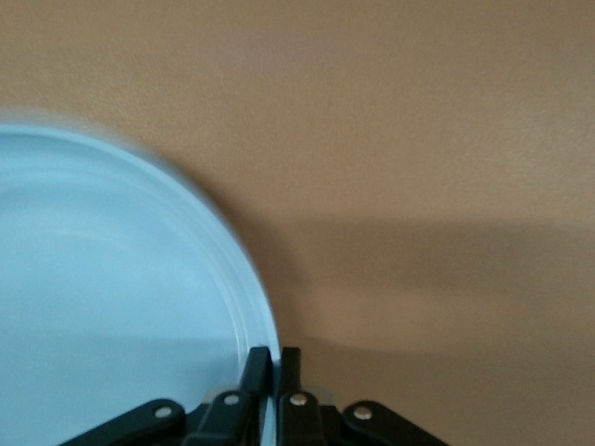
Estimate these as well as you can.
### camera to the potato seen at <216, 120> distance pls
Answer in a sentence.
I don't see any potato in this image.

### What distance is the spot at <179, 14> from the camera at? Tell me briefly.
15.6 cm, roughly.

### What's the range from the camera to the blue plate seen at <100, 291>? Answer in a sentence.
The camera is 16.4 cm from the blue plate seen at <100, 291>.

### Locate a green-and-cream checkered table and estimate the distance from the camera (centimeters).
I can't find the green-and-cream checkered table in this picture.

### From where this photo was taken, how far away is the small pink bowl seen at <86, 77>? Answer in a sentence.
I don't see any small pink bowl in this image.

